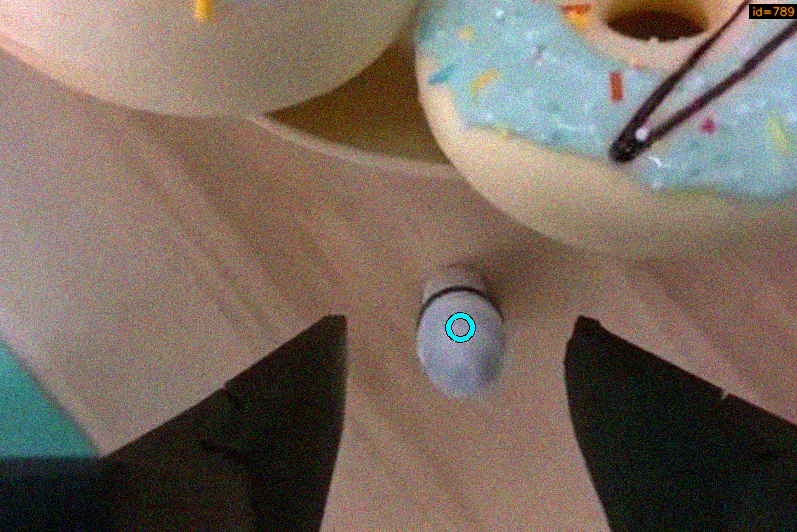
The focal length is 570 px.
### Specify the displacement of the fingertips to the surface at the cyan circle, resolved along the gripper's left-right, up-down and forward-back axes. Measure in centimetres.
I'd say 0.2 cm left, 0.6 cm up and 0.2 cm back.

